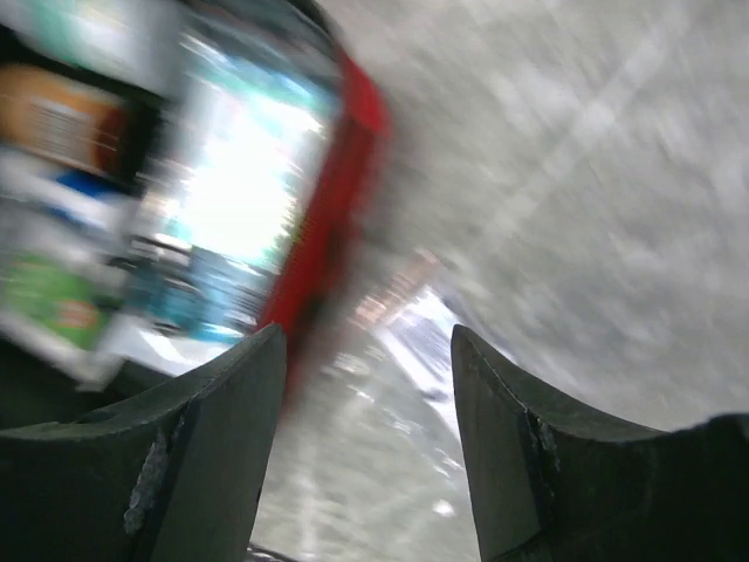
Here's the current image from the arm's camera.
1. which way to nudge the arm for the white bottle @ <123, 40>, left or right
left
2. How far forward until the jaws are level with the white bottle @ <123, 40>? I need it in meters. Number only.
0.141
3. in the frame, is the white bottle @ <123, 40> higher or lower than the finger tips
Higher.
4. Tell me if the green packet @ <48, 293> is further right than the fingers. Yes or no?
No.
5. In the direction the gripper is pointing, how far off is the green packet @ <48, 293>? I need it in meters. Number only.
0.076
